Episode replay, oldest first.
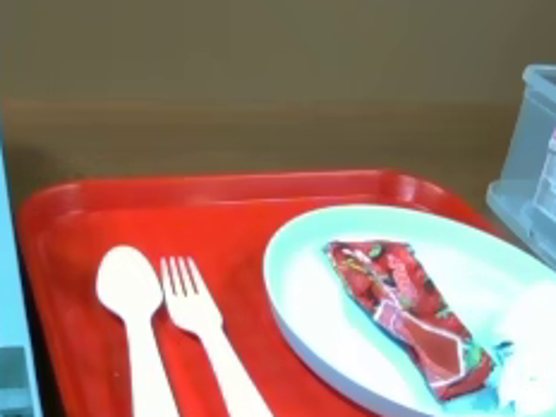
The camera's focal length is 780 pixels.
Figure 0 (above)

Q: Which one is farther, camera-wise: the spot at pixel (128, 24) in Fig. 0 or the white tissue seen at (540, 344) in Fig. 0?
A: spot at pixel (128, 24) in Fig. 0
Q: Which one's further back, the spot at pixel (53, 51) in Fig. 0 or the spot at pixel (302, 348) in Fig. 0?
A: spot at pixel (53, 51) in Fig. 0
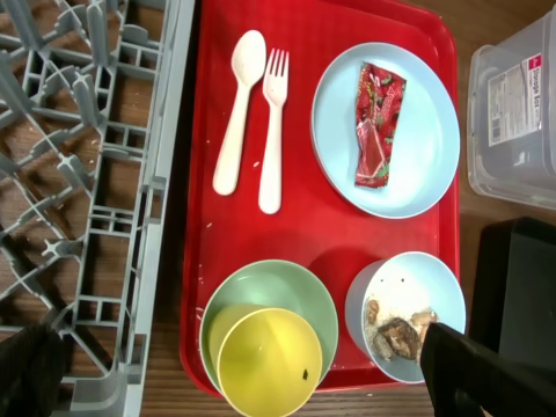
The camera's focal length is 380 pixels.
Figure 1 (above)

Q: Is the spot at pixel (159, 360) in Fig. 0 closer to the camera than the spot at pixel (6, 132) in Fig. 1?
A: no
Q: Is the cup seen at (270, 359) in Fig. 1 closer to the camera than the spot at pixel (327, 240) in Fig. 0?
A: yes
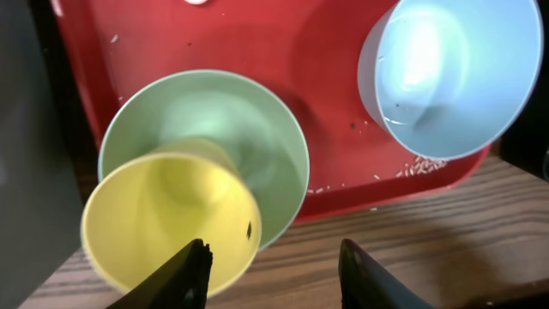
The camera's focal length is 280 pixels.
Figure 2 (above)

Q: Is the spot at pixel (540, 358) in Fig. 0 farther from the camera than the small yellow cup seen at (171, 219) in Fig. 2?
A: yes
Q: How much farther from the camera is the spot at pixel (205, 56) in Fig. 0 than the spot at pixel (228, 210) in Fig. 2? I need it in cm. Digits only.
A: 44.8
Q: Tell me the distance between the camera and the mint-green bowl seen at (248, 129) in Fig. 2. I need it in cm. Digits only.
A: 19.7
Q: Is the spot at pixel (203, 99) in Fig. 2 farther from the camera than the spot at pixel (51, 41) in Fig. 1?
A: no
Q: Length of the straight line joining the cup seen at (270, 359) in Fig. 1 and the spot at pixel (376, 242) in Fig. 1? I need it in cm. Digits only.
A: 16.7
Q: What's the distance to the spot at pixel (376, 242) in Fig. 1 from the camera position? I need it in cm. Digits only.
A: 40.3
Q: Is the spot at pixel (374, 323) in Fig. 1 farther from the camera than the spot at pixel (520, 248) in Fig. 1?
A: no
